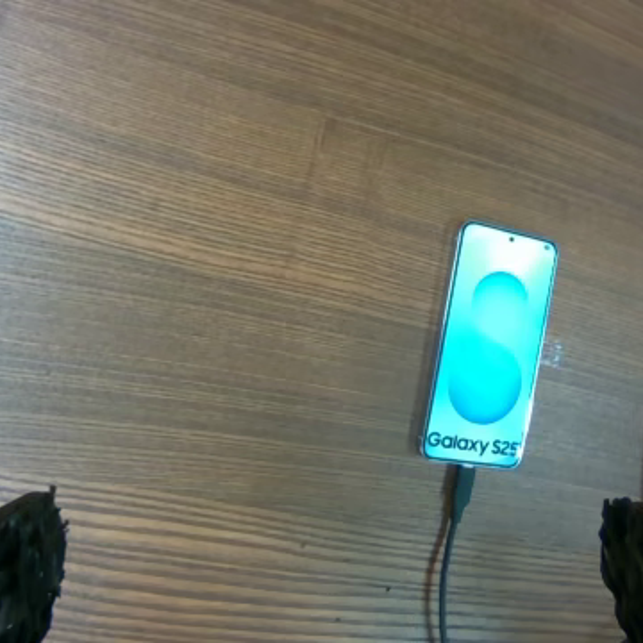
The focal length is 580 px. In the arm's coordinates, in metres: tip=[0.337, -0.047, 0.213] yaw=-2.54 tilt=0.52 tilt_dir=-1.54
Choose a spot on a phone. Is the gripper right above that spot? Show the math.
Phone: at (479, 409)
Spot straight below the gripper: (214, 375)
Error right in the image ≈ 0.160 m
Error up in the image ≈ -0.024 m
Image right, in the arm's axes = (cos(yaw), sin(yaw)) = (cos(-2.54), sin(-2.54)) = (-0.824, -0.566)
Image up, in the arm's axes = (-sin(yaw), cos(yaw)) = (0.566, -0.824)
Move = error right * image right + error up * image up = 0.160 * (-0.824, -0.566) + (-0.024) * (0.566, -0.824) = (-0.145, -0.071) m
New position = tip + move = (0.337, -0.047) + (-0.145, -0.071) = (0.192, -0.118) m
Distance to move = sqrt((-0.145)^2 + (-0.071)^2) = 0.161 m
Lined up (within 0.02 m)? 0.161 >= 0.02, so no
